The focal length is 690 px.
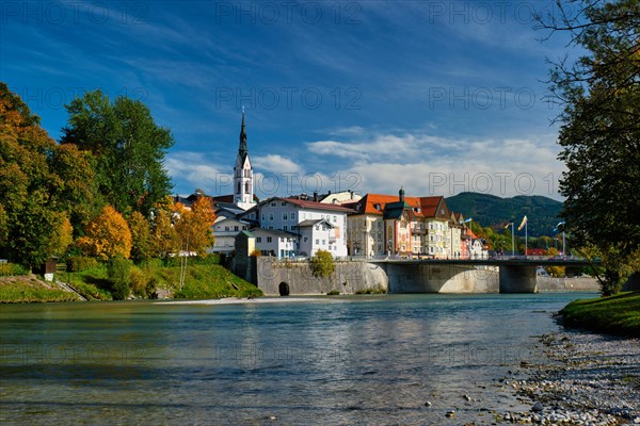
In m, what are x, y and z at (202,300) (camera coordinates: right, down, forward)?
(-12.97, 9.68, 75.50)

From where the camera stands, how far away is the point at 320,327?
132 feet

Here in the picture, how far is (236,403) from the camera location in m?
16.8

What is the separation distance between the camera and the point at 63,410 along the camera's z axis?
52.9ft

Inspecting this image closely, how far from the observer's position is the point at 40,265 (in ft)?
227

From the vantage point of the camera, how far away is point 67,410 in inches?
635

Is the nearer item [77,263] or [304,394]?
[304,394]

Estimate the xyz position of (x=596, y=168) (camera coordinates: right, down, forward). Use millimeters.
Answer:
(10965, -1754, 27188)

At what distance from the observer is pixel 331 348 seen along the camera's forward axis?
28.9 m

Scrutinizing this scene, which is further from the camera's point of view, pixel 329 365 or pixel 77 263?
pixel 77 263

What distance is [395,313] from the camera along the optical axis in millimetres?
54125

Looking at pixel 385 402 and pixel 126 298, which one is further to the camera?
pixel 126 298

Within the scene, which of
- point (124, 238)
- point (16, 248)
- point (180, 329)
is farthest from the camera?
point (124, 238)

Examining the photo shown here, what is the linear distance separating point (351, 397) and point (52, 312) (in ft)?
129

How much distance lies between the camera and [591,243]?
98.9ft

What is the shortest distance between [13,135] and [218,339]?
4196cm

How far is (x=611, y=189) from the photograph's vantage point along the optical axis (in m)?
23.9

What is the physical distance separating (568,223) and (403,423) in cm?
1857

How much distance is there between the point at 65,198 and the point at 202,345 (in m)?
48.7

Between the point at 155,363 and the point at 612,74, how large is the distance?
57.3 feet

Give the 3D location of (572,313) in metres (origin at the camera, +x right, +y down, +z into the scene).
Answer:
(15.17, 6.06, 41.28)

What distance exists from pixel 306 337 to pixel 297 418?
19143mm

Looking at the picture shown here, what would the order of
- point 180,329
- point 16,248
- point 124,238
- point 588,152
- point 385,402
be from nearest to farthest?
point 385,402
point 588,152
point 180,329
point 16,248
point 124,238
